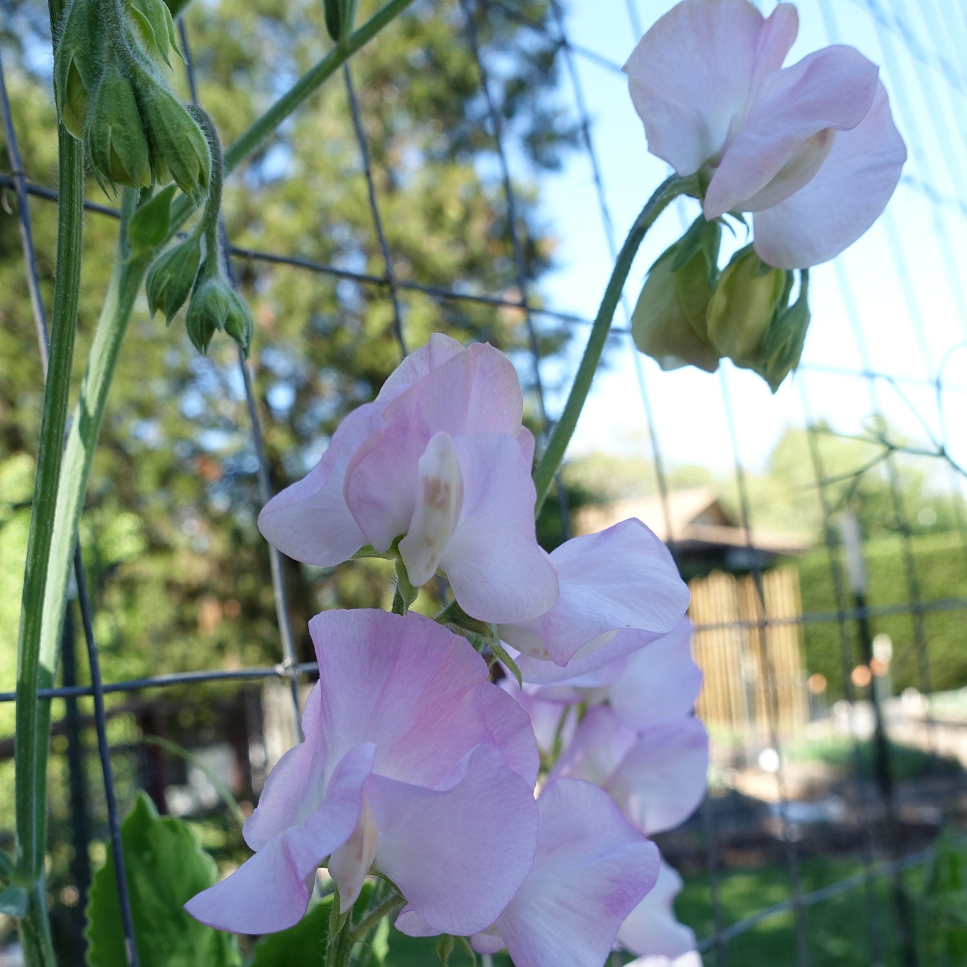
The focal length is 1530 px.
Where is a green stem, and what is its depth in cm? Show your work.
Position in the image: (42, 510)
Edges: (21, 876), (55, 9)
Span in the image = √((55 - 21)² + (876 - 9)²) = 868 px
True span ≈ 14.9 cm
Distance from the camera = focal length · true span / span in the image = 1530 · 14.9 / 868 = 26.3 cm
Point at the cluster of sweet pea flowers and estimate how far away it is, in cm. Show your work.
Position in the image: (443, 703)
Edges: (433, 336), (520, 964)
Span in the image = √((520 - 433)² + (964 - 336)²) = 634 px
True span ≈ 8.7 cm
Distance from the camera = focal length · true span / span in the image = 1530 · 8.7 / 634 = 21.0 cm
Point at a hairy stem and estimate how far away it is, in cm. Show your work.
Position in the image: (601, 338)
Edges: (537, 512), (673, 175)
Span in the image = √((673 - 537)² + (512 - 175)²) = 363 px
True span ≈ 6.1 cm
Distance from the camera = focal length · true span / span in the image = 1530 · 6.1 / 363 = 25.7 cm
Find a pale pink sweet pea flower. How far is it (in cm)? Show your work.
Position in the image: (392, 783)
Edges: (270, 931), (485, 661)
Span in the image = √((485 - 270)² + (931 - 661)²) = 345 px
True span ≈ 4.6 cm
Distance from the camera = focal length · true span / span in the image = 1530 · 4.6 / 345 = 20.4 cm
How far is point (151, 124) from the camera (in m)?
0.215
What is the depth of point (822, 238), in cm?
25.5
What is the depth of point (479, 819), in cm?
20.2
